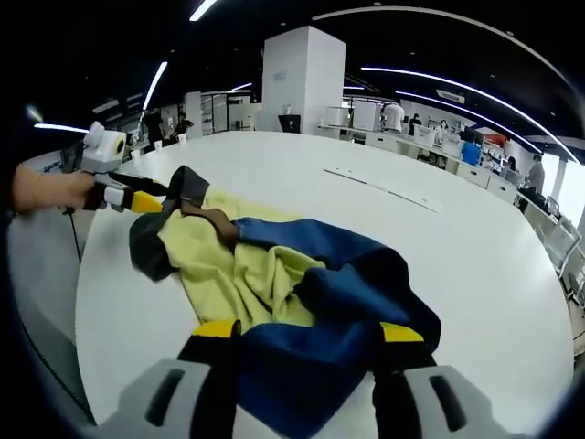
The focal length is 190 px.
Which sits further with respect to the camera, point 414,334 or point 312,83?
point 312,83

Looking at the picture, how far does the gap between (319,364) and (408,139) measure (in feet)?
8.523

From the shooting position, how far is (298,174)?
0.438 metres

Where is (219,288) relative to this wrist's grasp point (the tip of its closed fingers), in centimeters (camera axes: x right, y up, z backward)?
(-8.4, 0.7, -2.5)

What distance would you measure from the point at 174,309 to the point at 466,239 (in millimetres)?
419

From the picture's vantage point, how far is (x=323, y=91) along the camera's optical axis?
2.461 m

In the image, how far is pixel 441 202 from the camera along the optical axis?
362mm

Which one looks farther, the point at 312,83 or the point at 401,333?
the point at 312,83

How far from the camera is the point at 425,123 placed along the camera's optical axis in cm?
452.7

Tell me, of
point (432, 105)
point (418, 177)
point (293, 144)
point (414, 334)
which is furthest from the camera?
point (432, 105)

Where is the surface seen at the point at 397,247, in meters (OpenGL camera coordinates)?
(0.119, -0.018, -0.223)

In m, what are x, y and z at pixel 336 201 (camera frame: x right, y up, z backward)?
(0.058, 0.054, -0.322)

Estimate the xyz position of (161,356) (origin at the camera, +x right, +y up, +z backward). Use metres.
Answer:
(-0.112, -0.097, -0.097)

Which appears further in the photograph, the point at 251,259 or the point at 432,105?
the point at 432,105

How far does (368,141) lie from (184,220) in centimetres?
237.7

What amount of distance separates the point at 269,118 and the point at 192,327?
11.224ft

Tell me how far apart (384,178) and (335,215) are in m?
0.261

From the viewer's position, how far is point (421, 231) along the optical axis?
256 mm

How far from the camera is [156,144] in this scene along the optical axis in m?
1.059

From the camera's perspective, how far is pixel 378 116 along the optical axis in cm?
206.9

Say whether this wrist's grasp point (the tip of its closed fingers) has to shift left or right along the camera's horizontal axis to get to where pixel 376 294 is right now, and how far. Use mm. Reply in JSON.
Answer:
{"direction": "right", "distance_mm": 40}

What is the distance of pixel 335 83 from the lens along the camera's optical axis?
2.549 m

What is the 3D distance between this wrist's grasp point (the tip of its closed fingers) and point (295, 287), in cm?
2.5

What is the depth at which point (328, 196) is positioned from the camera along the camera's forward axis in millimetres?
340

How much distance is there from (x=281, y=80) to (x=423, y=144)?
91.67 inches

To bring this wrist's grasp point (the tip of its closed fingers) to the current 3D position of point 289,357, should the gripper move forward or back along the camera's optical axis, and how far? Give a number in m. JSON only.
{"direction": "back", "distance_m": 0.044}

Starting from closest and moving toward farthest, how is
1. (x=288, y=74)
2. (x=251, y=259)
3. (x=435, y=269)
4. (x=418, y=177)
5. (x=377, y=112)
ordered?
(x=251, y=259) → (x=435, y=269) → (x=418, y=177) → (x=377, y=112) → (x=288, y=74)
